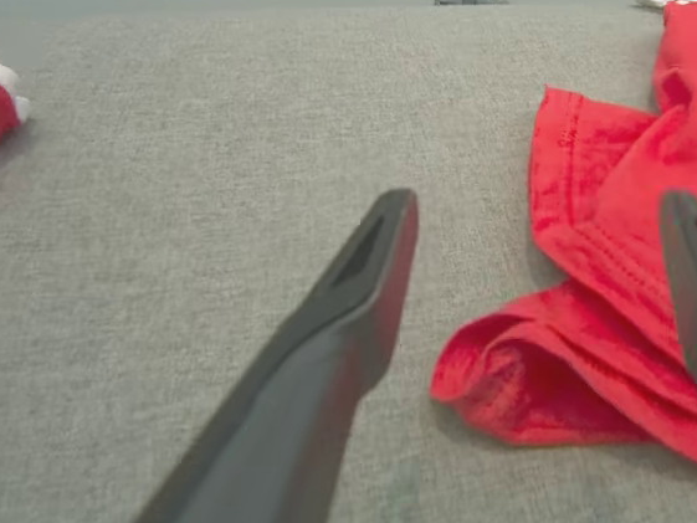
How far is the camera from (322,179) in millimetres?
226

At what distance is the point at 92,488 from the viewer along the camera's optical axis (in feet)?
0.535

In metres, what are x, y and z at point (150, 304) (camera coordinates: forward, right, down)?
(0.195, -0.054, 0.011)

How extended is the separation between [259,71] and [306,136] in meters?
0.057

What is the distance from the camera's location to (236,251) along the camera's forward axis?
0.676 ft

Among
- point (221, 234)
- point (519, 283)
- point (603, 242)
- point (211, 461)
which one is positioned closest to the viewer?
point (211, 461)

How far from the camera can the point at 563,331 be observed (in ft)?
0.511

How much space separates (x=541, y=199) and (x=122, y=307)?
5.04 inches

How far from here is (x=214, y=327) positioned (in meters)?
0.188

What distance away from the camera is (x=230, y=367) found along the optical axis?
0.179 metres

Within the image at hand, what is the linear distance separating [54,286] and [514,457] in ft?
0.456

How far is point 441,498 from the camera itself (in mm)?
150

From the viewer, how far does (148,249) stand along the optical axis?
21.0 centimetres

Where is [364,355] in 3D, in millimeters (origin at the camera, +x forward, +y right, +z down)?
(88, 3, 13)

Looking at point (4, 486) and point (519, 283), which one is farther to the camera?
point (519, 283)

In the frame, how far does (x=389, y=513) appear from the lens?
15.0 cm

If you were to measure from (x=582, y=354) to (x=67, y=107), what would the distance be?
22.1cm

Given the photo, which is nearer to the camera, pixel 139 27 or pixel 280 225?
pixel 280 225

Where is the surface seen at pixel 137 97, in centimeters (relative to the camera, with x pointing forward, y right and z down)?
(27.0, -8.4, -6.7)

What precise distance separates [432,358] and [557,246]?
4.8 cm

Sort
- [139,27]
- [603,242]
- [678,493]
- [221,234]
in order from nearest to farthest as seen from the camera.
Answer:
[678,493] < [603,242] < [221,234] < [139,27]

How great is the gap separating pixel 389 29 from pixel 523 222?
0.152 m
